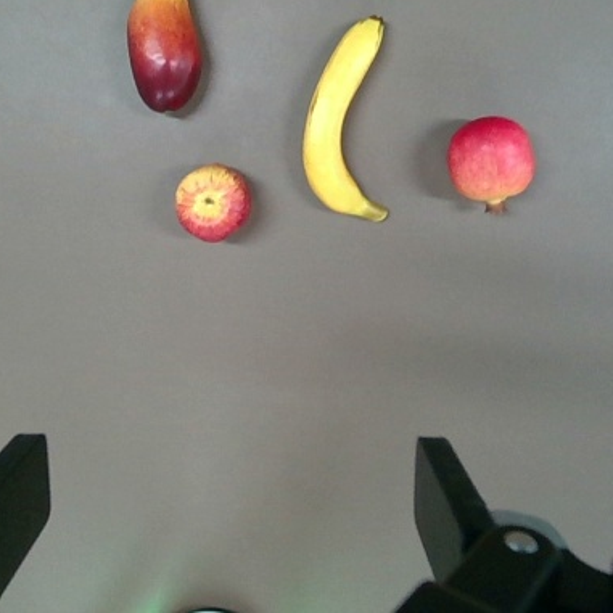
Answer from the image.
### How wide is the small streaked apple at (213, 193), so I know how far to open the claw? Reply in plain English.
Around 7.3 cm, I'd say.

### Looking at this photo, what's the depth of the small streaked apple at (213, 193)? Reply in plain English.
The small streaked apple at (213, 193) sits about 57.1 cm away.

